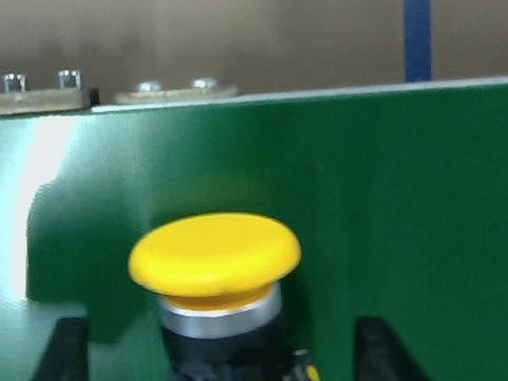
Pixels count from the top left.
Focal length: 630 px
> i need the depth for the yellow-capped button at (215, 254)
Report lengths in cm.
15.1
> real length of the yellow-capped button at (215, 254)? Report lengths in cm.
4.3
